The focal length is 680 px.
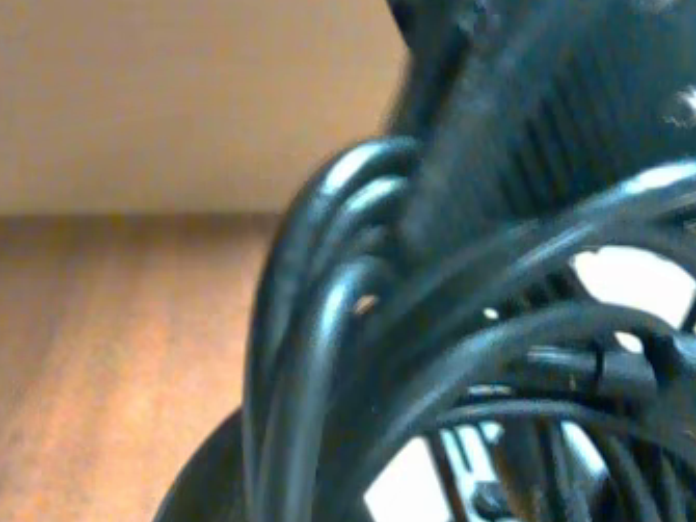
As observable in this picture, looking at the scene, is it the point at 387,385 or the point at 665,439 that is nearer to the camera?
the point at 387,385

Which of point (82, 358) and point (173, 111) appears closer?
point (82, 358)

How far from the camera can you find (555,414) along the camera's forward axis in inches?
4.73

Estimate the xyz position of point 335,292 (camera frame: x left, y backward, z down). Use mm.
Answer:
(2, -90, 4)

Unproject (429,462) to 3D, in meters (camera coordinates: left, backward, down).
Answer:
(-0.061, -0.509, 0.153)

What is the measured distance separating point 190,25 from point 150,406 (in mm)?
422

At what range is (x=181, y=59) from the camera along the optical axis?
75.0 centimetres

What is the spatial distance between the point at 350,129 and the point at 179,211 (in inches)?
9.22

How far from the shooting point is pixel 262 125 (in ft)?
2.619

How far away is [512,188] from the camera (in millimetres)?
108

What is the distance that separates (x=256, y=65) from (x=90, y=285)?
1.001 ft

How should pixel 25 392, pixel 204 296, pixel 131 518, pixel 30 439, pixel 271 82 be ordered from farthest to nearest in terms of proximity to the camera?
1. pixel 271 82
2. pixel 204 296
3. pixel 25 392
4. pixel 30 439
5. pixel 131 518

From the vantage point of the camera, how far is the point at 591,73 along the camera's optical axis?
0.108 meters

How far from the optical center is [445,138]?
100 mm

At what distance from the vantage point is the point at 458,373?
94mm

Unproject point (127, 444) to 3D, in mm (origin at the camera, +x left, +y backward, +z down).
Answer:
(170, -505, 141)

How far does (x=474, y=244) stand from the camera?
0.335ft

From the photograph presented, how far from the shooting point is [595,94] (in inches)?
4.33

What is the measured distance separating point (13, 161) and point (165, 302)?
29.2cm

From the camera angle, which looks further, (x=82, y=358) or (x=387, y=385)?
(x=82, y=358)

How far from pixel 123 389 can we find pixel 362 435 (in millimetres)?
513

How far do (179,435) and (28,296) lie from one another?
26.6cm

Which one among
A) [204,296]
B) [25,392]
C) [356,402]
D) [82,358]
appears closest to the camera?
[356,402]
